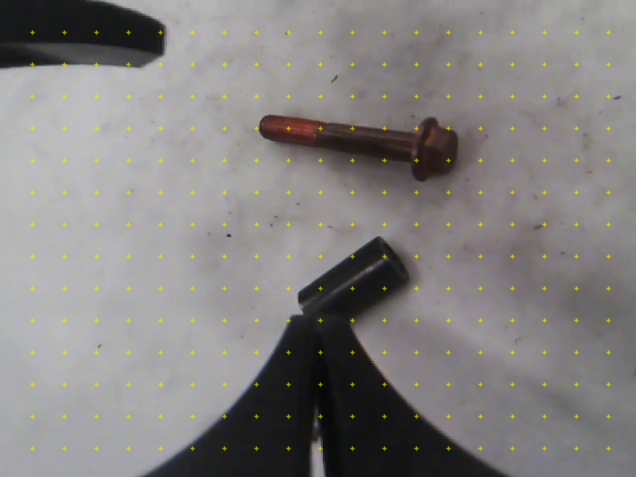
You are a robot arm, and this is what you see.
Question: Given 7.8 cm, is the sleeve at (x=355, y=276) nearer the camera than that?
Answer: No

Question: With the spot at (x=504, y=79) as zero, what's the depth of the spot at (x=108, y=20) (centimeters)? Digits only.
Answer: -5.9

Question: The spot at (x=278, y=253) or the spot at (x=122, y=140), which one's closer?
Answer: spot at (x=278, y=253)

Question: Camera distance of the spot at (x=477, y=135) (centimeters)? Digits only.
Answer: 16.1

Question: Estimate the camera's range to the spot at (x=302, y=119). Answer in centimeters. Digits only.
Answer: 18.1

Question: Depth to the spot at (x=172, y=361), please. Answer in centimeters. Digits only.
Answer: 19.2

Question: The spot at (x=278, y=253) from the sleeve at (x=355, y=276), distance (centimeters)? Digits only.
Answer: 3.8

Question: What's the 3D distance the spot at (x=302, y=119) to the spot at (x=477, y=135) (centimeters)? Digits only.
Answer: 6.2

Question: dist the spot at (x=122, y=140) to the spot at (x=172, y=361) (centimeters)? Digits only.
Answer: 10.1

